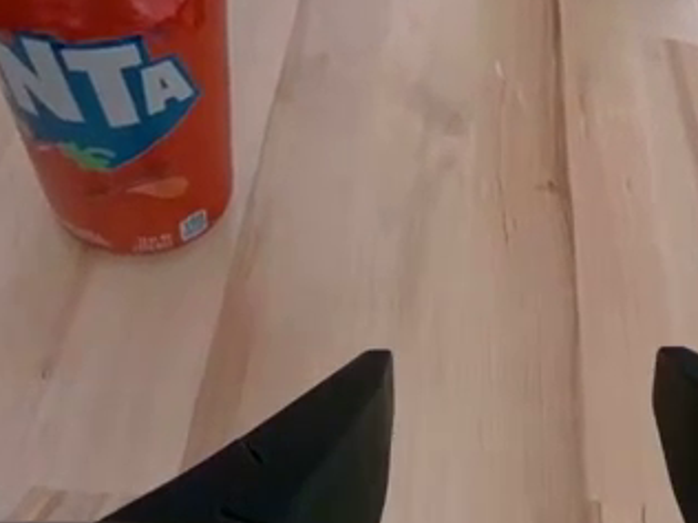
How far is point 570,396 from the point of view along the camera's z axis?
267 millimetres

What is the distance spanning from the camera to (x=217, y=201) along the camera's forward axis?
10.49 inches

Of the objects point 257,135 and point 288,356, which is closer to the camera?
point 288,356

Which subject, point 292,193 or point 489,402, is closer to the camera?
point 489,402

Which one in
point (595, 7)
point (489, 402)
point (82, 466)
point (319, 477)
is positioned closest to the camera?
point (319, 477)

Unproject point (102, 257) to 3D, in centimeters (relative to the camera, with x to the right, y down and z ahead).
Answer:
(-8.8, -0.2, 27.9)

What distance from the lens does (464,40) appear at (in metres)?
0.366

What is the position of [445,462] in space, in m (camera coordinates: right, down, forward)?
(0.034, 0.071, 0.250)

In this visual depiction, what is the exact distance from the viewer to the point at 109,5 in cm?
18.2

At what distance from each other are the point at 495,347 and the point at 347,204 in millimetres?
86

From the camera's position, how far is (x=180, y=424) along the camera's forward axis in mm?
249

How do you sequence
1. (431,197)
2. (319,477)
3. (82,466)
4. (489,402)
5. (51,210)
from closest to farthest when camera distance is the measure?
(319,477), (82,466), (489,402), (51,210), (431,197)

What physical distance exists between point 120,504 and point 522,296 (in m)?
0.162

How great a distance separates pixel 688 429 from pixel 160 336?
208 millimetres

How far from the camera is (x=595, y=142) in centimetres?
33.9

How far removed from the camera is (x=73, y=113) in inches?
8.11

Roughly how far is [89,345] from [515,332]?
15.5cm

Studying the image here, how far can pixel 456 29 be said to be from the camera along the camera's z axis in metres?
0.369

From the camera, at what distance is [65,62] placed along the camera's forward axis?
190mm

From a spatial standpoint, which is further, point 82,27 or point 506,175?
point 506,175

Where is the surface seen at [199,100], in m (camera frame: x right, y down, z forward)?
(-0.042, -0.047, 0.216)

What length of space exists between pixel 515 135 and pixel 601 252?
0.072m

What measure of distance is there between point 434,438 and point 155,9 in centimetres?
16.2
